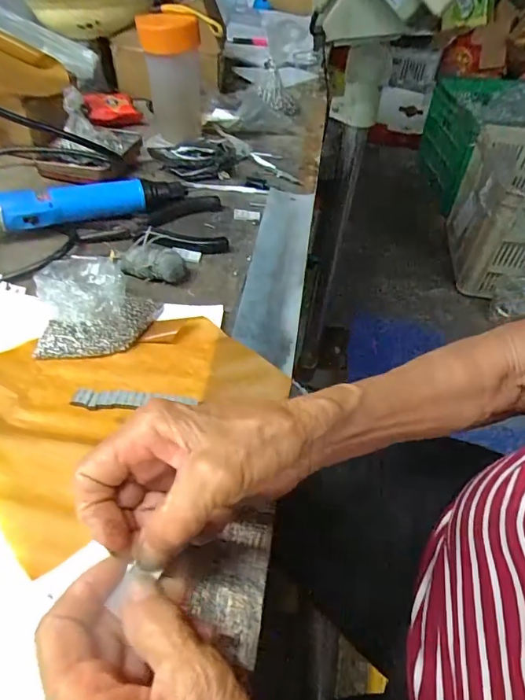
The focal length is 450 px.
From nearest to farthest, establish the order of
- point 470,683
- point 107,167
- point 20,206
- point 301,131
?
1. point 470,683
2. point 20,206
3. point 107,167
4. point 301,131

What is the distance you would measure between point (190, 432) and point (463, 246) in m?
1.348

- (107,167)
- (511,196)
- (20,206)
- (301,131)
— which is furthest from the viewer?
(511,196)

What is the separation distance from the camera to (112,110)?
67.8 centimetres

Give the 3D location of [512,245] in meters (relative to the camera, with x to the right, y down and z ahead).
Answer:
(0.741, -0.310, 1.342)

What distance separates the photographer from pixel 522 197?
4.011 feet

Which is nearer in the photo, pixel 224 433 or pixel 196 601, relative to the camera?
pixel 224 433

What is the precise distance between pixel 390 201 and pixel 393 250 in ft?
0.642

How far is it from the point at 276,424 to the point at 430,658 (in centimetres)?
18.6

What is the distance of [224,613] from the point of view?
9.40 inches

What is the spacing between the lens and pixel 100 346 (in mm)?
353

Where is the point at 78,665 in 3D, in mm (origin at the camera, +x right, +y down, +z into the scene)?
(-62, 106, 153)

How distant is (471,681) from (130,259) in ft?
1.268

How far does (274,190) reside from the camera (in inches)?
21.72

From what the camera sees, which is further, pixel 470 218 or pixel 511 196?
pixel 470 218

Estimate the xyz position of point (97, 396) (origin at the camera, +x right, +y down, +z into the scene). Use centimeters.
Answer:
(-11.7, 3.3, 32.1)

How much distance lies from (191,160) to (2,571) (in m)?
0.475

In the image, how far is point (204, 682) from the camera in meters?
0.148

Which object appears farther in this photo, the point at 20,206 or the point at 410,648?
the point at 20,206

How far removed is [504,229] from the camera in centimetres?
128.5

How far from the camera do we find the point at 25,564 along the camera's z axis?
9.58 inches

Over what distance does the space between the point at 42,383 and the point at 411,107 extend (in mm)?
2723

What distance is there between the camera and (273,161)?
0.611 meters
